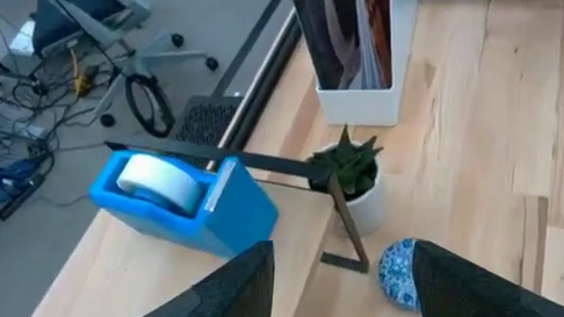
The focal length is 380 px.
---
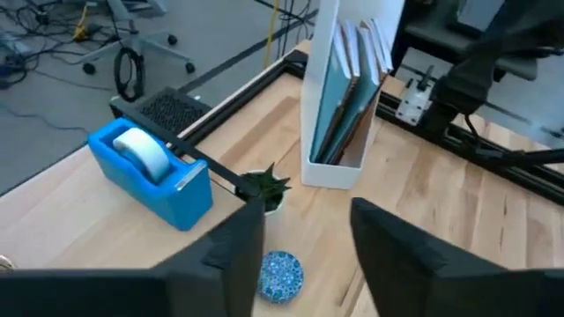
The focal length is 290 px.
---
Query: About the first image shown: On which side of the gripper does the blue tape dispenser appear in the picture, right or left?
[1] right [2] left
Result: 2
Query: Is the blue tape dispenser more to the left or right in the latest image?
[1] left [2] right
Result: 1
